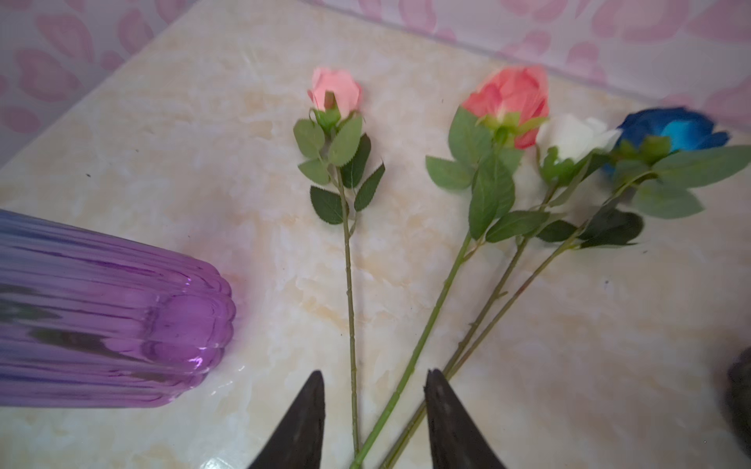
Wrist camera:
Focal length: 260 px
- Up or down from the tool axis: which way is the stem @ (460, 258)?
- down
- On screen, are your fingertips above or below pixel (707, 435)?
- above
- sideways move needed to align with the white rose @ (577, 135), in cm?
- right 17.8 centimetres
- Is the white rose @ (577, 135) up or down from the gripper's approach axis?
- up
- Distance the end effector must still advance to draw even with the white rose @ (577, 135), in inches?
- ~6.8 inches
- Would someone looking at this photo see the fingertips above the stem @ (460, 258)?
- no
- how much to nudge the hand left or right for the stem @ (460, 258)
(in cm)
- right 8.0 centimetres
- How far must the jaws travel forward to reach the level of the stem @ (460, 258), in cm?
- ~13.8 centimetres
